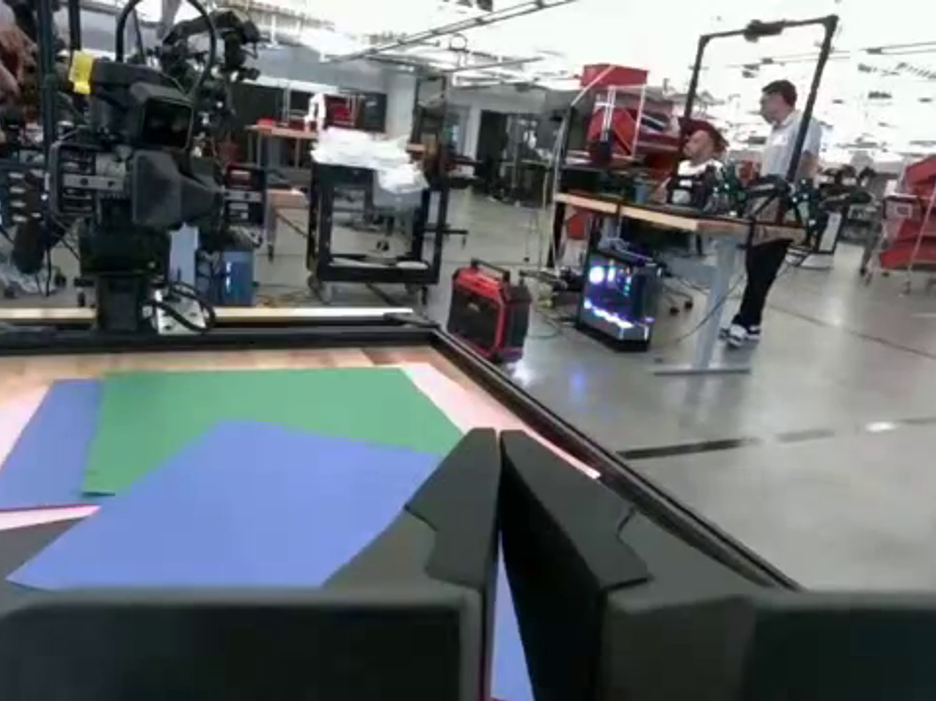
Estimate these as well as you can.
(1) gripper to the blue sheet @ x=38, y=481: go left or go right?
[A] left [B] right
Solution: A
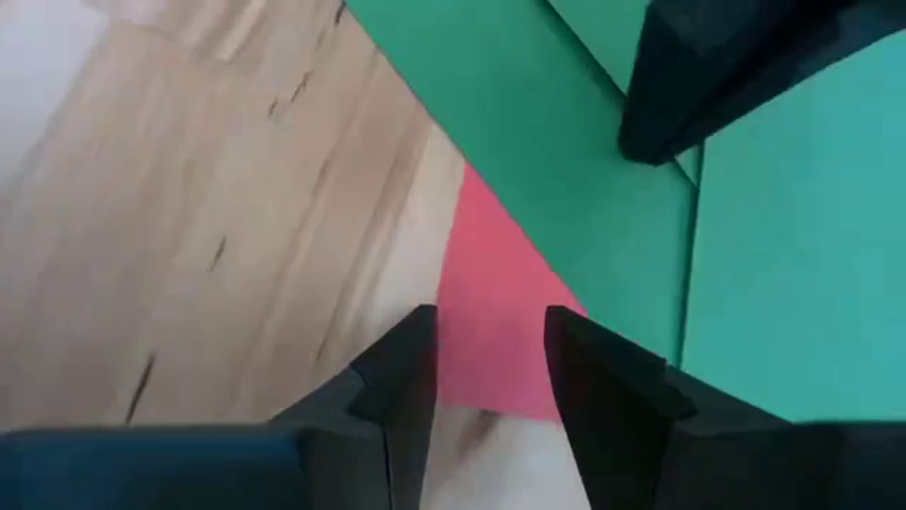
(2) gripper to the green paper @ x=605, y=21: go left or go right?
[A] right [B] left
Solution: A
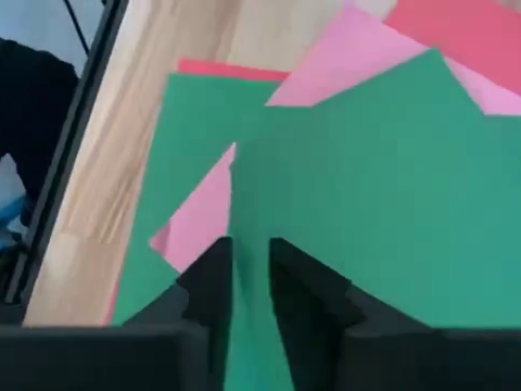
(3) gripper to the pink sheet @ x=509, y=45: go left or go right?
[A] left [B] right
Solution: B
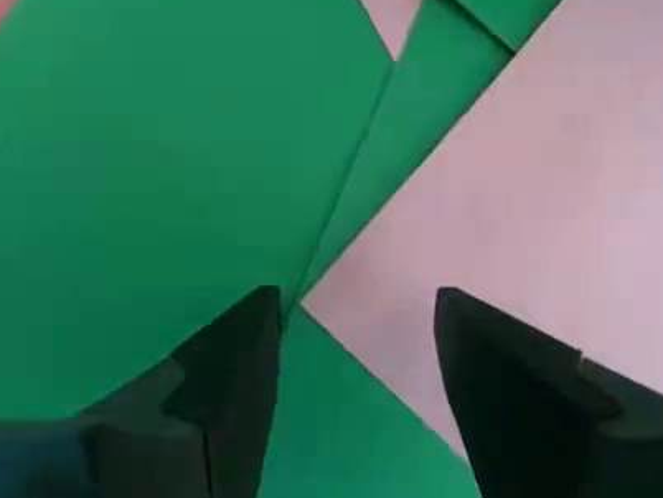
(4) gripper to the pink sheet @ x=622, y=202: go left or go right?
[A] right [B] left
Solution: A
